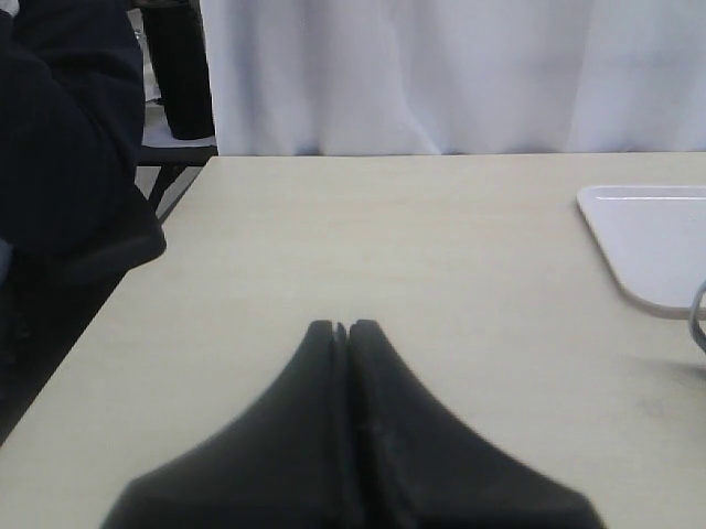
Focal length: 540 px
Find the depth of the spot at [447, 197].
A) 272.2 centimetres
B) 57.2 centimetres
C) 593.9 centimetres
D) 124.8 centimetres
B

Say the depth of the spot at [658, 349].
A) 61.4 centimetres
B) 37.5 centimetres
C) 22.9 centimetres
B

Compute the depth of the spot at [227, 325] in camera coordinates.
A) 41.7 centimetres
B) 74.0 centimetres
A

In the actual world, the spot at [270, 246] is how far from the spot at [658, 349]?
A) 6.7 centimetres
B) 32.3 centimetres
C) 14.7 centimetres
B

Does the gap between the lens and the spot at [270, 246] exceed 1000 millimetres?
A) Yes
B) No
B

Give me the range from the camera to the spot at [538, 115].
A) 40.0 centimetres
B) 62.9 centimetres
B

